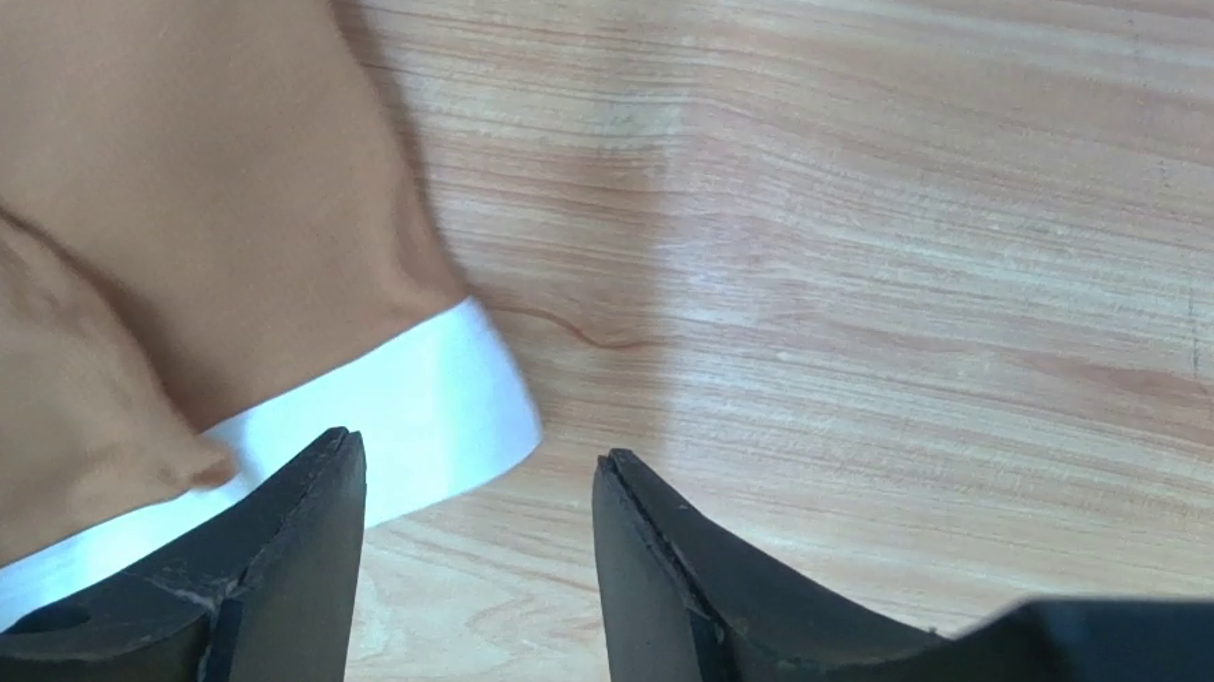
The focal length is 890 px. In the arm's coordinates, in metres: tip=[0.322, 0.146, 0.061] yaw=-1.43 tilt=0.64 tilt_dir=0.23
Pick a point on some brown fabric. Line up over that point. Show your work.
Brown fabric: pixel (85, 18)
Where the gripper would land: (492, 395)
Gap right in the image ≈ -0.082 m
Gap up in the image ≈ 0.077 m
Image right, in the arm's axes = (cos(yaw), sin(yaw)) = (cos(-1.43), sin(-1.43)) = (0.140, -0.990)
Image up, in the arm's axes = (-sin(yaw), cos(yaw)) = (0.990, 0.140)
Move = gap right · image right + gap up · image up = -0.082 · (0.140, -0.990) + 0.077 · (0.990, 0.140) = (0.065, 0.092) m
New position = tip + move = (0.322, 0.146) + (0.065, 0.092) = (0.387, 0.238) m
Distance to move = √(0.065² + 0.092²) = 0.113 m
Lined up before the move (within 0.02 m)? 0.113 ≥ 0.02, so no
